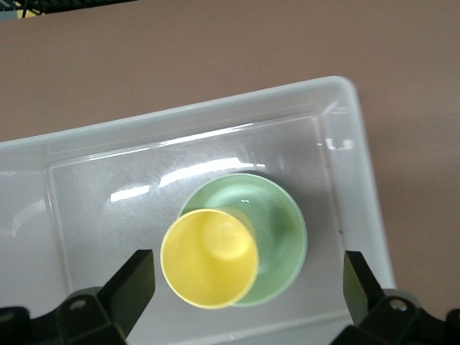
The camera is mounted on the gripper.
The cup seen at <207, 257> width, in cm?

7.8 centimeters

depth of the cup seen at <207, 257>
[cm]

31.6 centimeters

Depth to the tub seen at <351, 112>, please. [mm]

245 millimeters

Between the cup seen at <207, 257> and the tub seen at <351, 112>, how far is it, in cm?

19.5 centimeters

